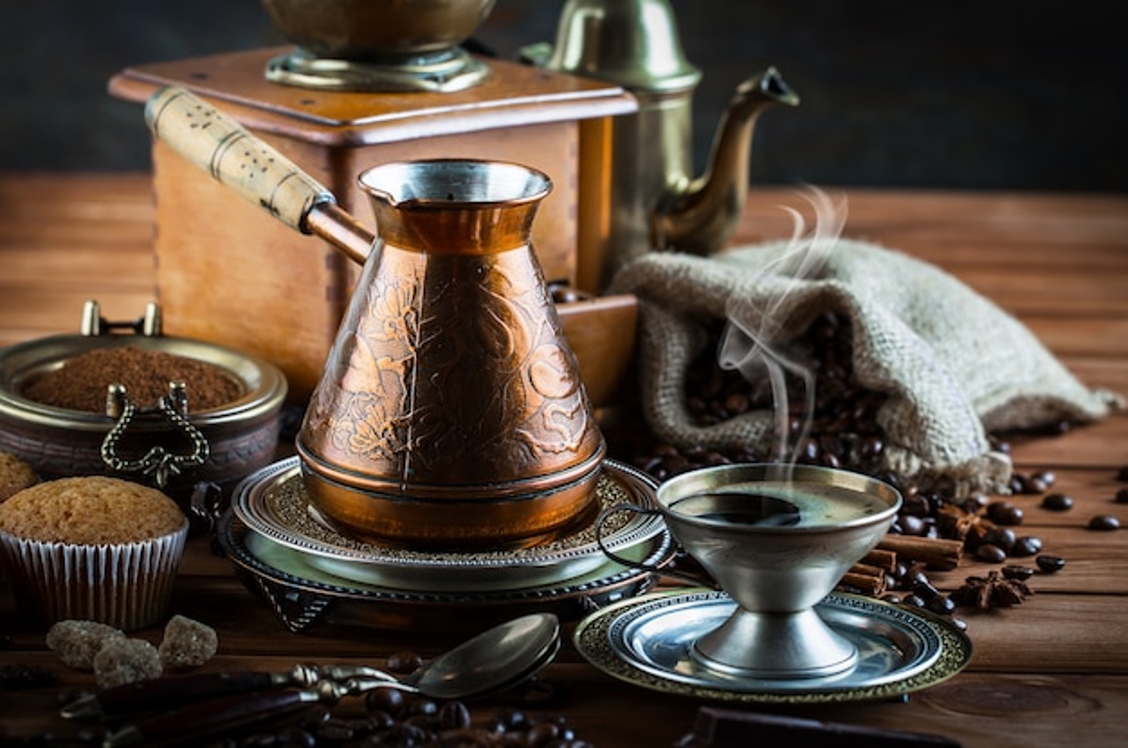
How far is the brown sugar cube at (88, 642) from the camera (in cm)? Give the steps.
Edges: (46, 636), (125, 636)
Real span ≈ 2.5 cm
Apparent span = 125 − 46 = 79 px
Focal length ≈ 2530 px
Depth = focal length × real span / apparent span = 2530 × 2.5 / 79 = 80.1 cm
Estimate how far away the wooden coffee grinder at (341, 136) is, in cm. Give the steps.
Edges: (109, 90), (635, 103)
Real span ≈ 22.4 cm
Apparent span = √((635 − 109)² + (103 − 90)²) = 526 px
Depth = focal length × real span / apparent span = 2530 × 22.4 / 526 = 107.7 cm
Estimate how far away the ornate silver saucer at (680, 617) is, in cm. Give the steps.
Edges: (572, 642), (973, 649)
Real span ≈ 12.6 cm
Apparent span = √((973 − 572)² + (649 − 642)²) = 401 px
Depth = focal length × real span / apparent span = 2530 × 12.6 / 401 = 79.5 cm
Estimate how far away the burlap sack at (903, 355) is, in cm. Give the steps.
Edges: (640, 323), (1125, 403)
Real span ≈ 21.0 cm
Apparent span = √((1125 − 640)² + (403 − 323)²) = 492 px
Depth = focal length × real span / apparent span = 2530 × 21.0 / 492 = 108.0 cm
